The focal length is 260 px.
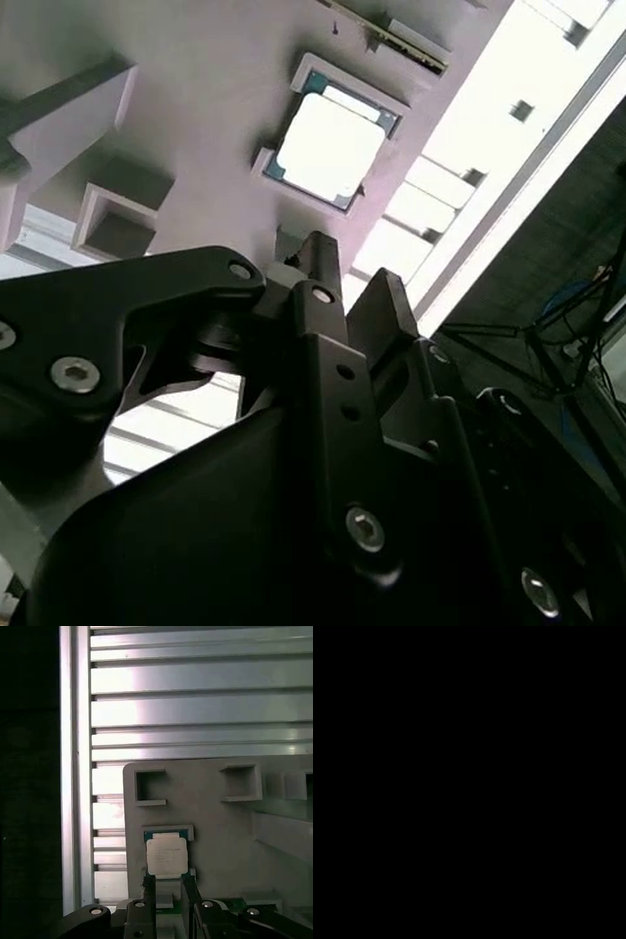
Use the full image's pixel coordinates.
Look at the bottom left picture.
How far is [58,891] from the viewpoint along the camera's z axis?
1.119m

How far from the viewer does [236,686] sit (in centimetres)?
29.9

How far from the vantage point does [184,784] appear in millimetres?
291

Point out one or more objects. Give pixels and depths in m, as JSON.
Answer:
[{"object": "counter", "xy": [206, 705], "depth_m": 0.300}, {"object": "cpu", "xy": [167, 855], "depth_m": 0.272}, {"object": "grey tray", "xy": [199, 811], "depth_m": 0.289}]

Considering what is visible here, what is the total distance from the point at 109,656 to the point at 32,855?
3.536ft

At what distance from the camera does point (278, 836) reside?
225 mm

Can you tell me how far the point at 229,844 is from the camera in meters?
0.286

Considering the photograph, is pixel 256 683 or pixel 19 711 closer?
pixel 256 683

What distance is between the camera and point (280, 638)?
29.9 cm

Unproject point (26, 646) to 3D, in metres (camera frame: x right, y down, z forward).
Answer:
(-0.588, -0.618, 1.162)

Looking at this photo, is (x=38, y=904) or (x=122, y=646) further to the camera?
(x=38, y=904)

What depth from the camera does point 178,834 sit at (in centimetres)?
27.4

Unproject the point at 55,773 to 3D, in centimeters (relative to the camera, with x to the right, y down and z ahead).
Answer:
(-44.8, -4.2, 114.3)

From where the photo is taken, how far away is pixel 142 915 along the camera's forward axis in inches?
3.96

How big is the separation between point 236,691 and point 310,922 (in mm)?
258

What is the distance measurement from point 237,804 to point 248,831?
0.104 feet

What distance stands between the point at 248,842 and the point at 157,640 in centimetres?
25.6
